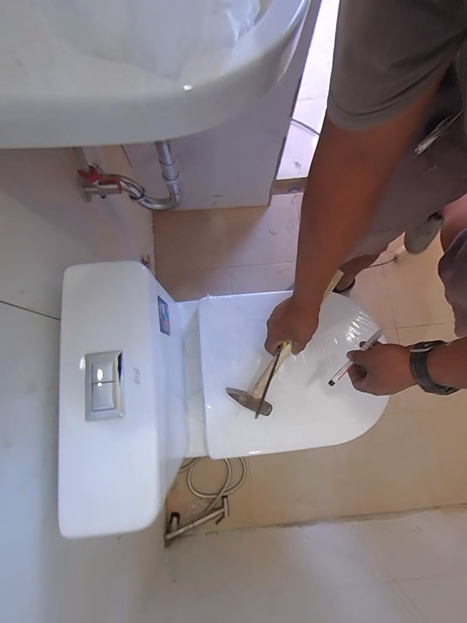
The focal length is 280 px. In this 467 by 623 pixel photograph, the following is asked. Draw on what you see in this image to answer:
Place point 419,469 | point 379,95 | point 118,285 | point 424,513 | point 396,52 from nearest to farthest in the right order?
point 396,52 → point 379,95 → point 118,285 → point 424,513 → point 419,469

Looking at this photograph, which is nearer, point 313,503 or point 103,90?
point 103,90

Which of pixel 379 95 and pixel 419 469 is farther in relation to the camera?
pixel 419 469

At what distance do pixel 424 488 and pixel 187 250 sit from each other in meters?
1.206

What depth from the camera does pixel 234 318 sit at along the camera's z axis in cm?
61.5

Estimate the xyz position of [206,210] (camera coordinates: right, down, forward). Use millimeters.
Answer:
(-107, -403, 1098)

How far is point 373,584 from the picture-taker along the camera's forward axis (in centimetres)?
62.5

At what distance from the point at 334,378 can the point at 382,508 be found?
759 millimetres

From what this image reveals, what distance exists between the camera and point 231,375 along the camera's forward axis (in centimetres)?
59.1

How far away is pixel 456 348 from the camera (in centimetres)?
33.2

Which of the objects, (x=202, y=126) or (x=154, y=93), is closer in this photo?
(x=154, y=93)

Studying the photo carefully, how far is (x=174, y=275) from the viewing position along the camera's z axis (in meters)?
1.106

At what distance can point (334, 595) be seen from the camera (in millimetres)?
613

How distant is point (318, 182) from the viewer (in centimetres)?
33.5

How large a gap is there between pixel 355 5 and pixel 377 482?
1.201m

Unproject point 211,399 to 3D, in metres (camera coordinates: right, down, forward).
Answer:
(-0.045, 0.182, 0.574)

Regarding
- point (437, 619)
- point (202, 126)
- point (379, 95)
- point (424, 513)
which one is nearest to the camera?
point (379, 95)

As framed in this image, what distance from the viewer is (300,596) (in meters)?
0.622

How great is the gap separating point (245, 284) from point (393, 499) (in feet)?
2.954

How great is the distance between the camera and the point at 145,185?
2.182ft

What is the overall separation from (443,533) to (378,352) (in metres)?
0.764

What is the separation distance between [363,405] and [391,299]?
0.594 m

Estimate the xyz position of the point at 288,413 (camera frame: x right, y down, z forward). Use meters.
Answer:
(0.114, 0.212, 0.571)
